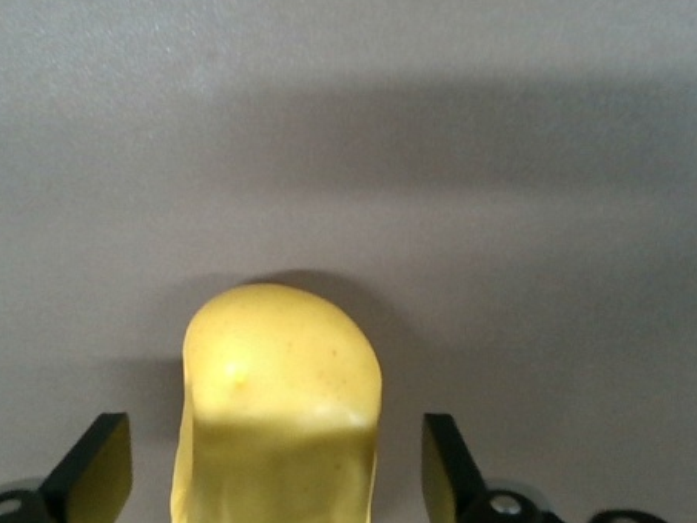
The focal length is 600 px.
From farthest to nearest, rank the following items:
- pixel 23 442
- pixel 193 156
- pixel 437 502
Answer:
pixel 23 442 → pixel 193 156 → pixel 437 502

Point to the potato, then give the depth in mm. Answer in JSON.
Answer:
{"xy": [277, 453], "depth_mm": 134}

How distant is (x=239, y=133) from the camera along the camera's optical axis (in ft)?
0.519

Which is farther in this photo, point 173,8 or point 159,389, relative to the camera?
point 159,389

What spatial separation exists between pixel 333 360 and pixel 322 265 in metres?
0.037

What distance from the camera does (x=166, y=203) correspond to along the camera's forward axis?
163mm

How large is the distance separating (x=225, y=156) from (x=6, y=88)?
0.062 meters

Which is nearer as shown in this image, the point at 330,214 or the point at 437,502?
the point at 437,502

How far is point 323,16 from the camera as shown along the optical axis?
0.493ft

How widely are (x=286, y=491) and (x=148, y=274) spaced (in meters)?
0.072

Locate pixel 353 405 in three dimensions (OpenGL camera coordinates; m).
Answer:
(0.001, -0.033, -0.139)

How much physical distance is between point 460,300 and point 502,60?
0.066 meters

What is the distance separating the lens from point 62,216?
164 millimetres

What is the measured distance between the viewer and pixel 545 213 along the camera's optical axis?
165 millimetres

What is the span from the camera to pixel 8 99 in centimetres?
15.5

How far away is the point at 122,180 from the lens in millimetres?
162

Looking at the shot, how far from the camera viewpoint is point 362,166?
0.161 metres

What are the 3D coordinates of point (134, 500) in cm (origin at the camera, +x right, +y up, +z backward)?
(-6.8, -7.6, -18.9)
